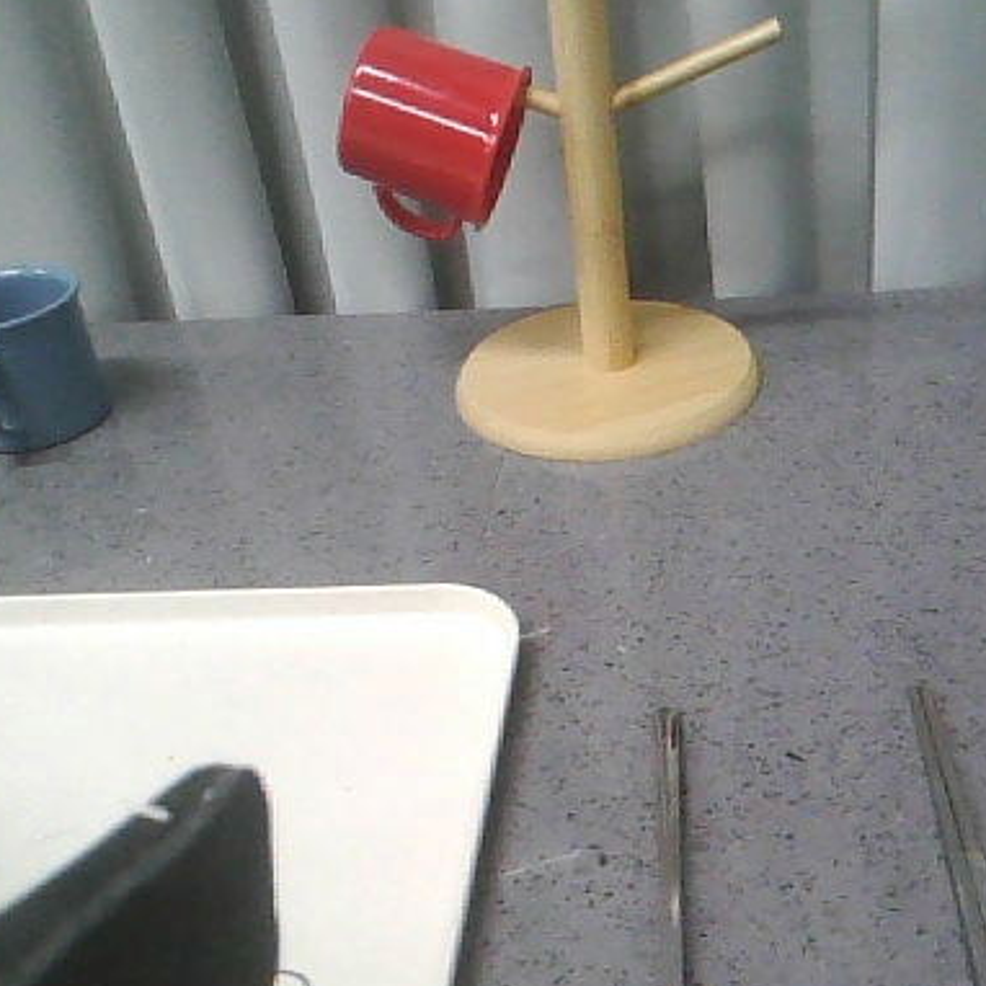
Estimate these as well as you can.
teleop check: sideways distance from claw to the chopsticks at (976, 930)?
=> 83 mm right
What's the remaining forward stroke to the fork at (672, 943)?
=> 190 mm
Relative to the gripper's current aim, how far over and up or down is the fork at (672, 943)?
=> 0 mm left and 168 mm down
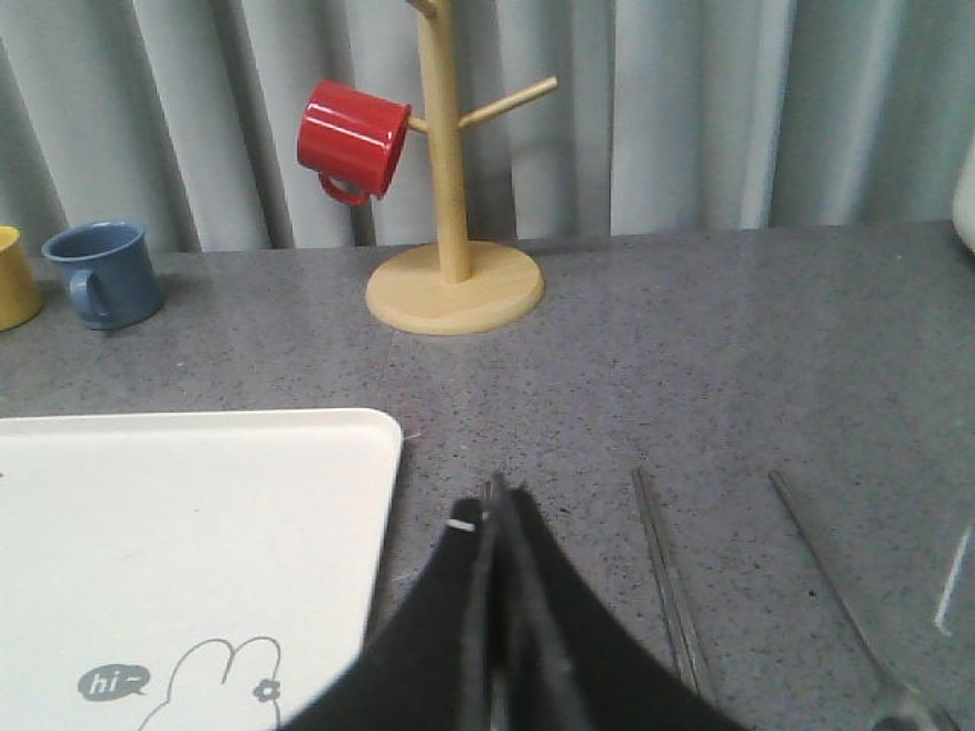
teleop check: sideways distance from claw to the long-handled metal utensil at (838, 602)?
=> 161 mm right
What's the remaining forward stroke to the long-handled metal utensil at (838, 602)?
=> 192 mm
